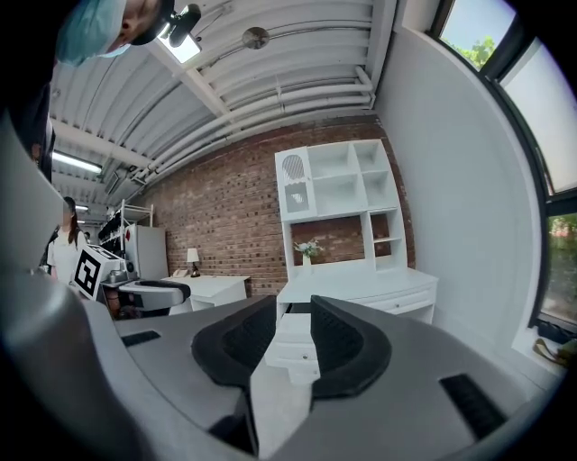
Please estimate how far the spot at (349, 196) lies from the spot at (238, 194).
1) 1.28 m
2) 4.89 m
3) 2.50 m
1
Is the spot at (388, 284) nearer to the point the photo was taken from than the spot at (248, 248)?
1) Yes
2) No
1
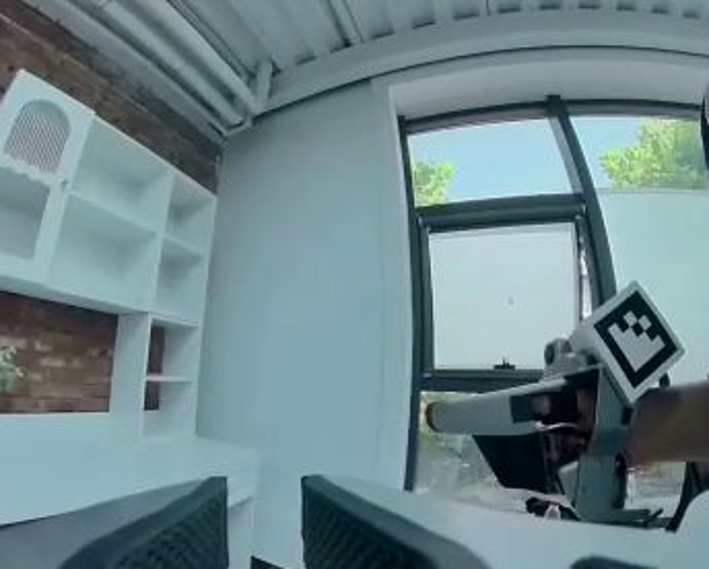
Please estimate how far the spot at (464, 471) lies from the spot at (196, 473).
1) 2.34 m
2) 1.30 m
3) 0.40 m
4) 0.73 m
2
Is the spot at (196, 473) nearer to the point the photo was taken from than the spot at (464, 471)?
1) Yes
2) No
1
